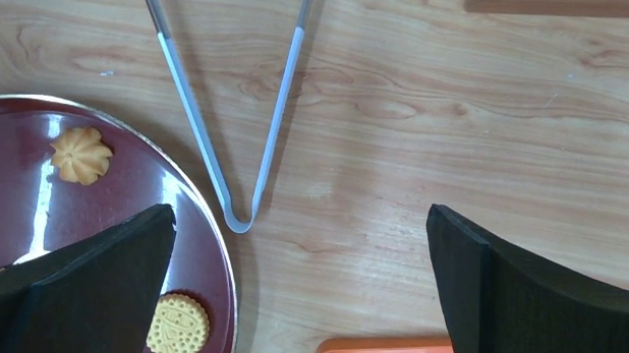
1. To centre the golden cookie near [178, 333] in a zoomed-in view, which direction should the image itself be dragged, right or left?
right
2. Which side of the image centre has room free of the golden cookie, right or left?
right
